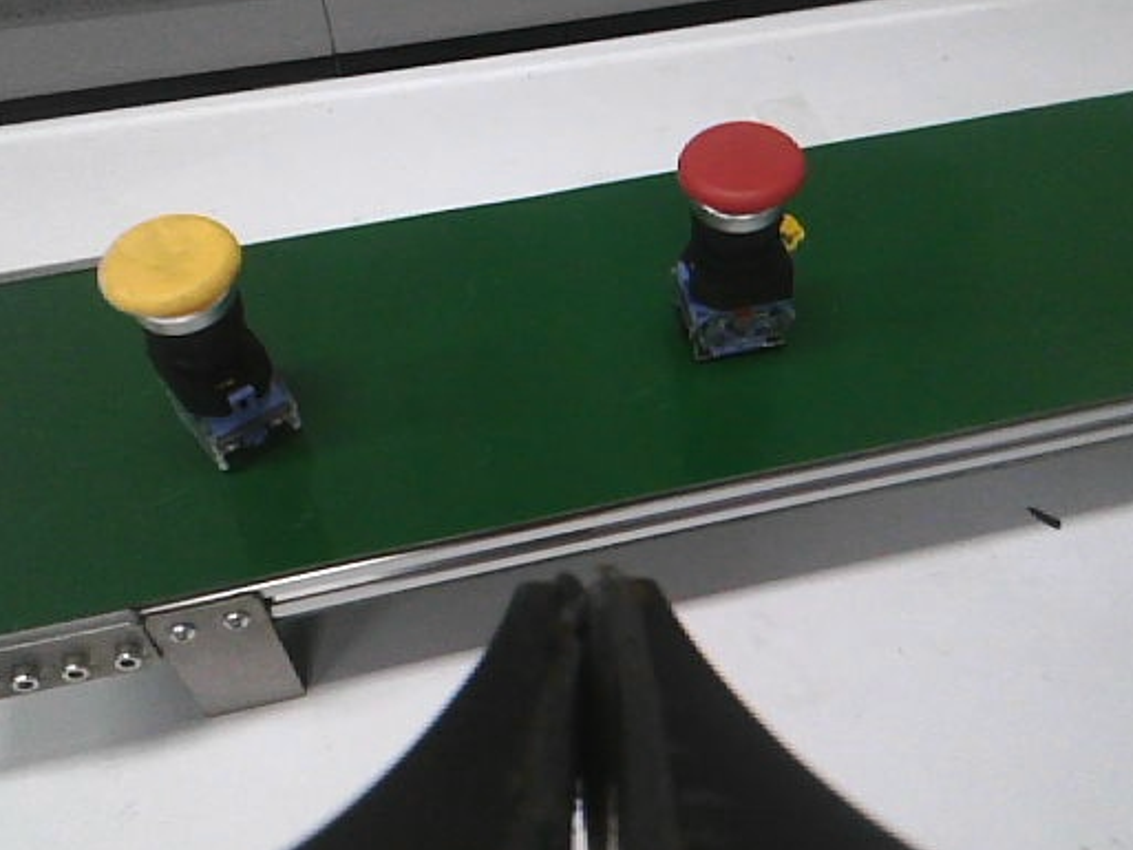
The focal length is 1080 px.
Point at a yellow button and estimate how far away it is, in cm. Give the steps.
Location: (168, 266)
Opposite edges: (100, 266), (239, 266)
Span in the image = 239 - 100 = 139 px
True span ≈ 3.5 cm
Depth = focal length × true span / span in the image = 1080 × 3.5 / 139 = 27.2 cm
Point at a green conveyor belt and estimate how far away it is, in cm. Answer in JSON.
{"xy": [491, 369], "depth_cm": 36.9}
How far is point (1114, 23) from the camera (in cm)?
61.0
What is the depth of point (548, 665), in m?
0.097
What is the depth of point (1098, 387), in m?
0.356
